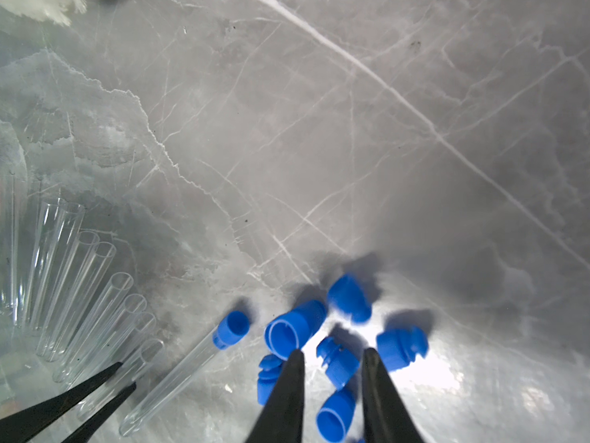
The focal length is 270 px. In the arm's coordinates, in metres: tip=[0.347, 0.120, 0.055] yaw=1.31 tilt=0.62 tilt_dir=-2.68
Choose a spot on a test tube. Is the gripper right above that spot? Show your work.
Test tube: pixel (229, 332)
Spot straight below the gripper: (362, 320)
Error right in the image ≈ -0.076 m
Error up in the image ≈ -0.015 m
Image right, in the arm's axes = (cos(yaw), sin(yaw)) = (cos(1.31), sin(1.31)) = (0.258, 0.966)
Image up, in the arm's axes = (-sin(yaw), cos(yaw)) = (-0.966, 0.258)
Move = error right · image right + error up · image up = -0.076 · (0.258, 0.966) + (-0.015) · (-0.966, 0.258) = (-0.005, -0.077) m
New position = tip + move = (0.347, 0.120) + (-0.005, -0.077) = (0.342, 0.043) m
Length of the move = √((-0.005)² + (-0.077)²) = 0.077 m
Lined up (within 0.02 m)? 0.077 ≥ 0.02, so no
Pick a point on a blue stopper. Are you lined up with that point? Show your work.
Blue stopper: pixel (335, 414)
Spot straight below the gripper: (362, 320)
Error right in the image ≈ -0.009 m
Error up in the image ≈ -0.039 m
Image right, in the arm's axes = (cos(yaw), sin(yaw)) = (cos(1.31), sin(1.31)) = (0.258, 0.966)
Image up, in the arm's axes = (-sin(yaw), cos(yaw)) = (-0.966, 0.258)
Move = error right · image right + error up · image up = -0.009 · (0.258, 0.966) + (-0.039) · (-0.966, 0.258) = (0.035, -0.019) m
New position = tip + move = (0.347, 0.120) + (0.035, -0.019) = (0.382, 0.101) m
Length of the move = √(0.035² + (-0.019)²) = 0.040 m
Lined up (within 0.02 m)? 0.040 ≥ 0.02, so no
